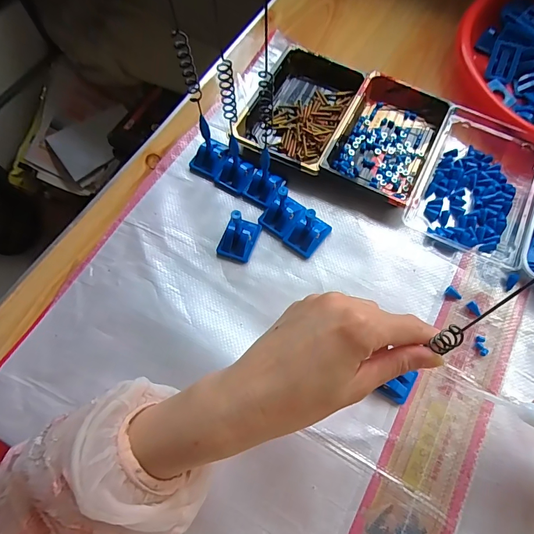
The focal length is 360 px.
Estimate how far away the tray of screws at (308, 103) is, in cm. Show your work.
Opposite edges: (326, 58), (273, 159)
True size ≈ 13.1 cm
Size in the image = sqrt((326 - 273)^2 + (159 - 58)^2) = 114 px
Depth = focal length * true size / size in the image = 360 * 13.1 / 114 = 41.4 cm
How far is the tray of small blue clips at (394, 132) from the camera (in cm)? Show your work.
Opposite edges: (410, 86), (362, 187)
True size ≈ 12.5 cm
Size in the image = sqrt((410 - 362)^2 + (187 - 86)^2) = 112 px
Depth = focal length * true size / size in the image = 360 * 12.5 / 112 = 40.2 cm
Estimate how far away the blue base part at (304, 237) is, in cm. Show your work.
Opposite edges: (315, 212), (286, 246)
True size ≈ 4.5 cm
Size in the image = sqrt((315 - 286)^2 + (246 - 212)^2) = 45 px
Depth = focal length * true size / size in the image = 360 * 4.5 / 45 = 36.0 cm
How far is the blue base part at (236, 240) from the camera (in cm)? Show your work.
Opposite edges: (238, 210), (219, 257)
True size ≈ 4.9 cm
Size in the image = sqrt((238 - 219)^2 + (257 - 210)^2) = 51 px
Depth = focal length * true size / size in the image = 360 * 4.9 / 51 = 34.6 cm
